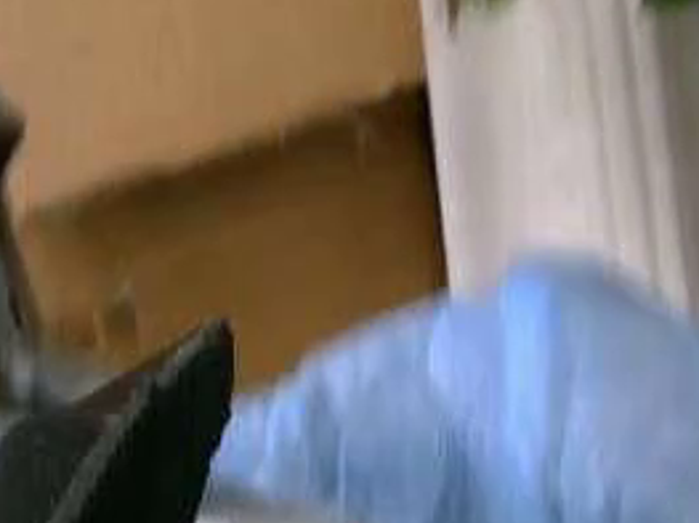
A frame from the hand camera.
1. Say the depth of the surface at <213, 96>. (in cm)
67.5
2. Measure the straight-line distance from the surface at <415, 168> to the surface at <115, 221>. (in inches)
10.1
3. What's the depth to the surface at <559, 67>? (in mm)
585
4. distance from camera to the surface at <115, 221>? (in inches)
28.1
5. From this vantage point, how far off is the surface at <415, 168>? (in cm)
79.8
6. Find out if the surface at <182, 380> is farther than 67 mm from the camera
Yes.
